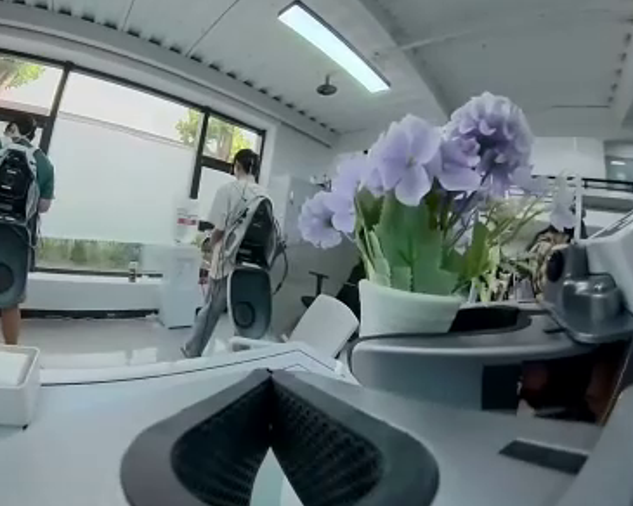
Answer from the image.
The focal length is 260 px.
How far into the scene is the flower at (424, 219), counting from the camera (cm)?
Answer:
Maybe 14.2 centimeters.
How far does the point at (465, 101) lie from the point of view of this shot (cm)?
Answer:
Somewhere near 256.0 centimeters.
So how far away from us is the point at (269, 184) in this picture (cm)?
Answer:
I'd say 331.0 centimeters.
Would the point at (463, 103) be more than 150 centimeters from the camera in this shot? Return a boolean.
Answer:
true
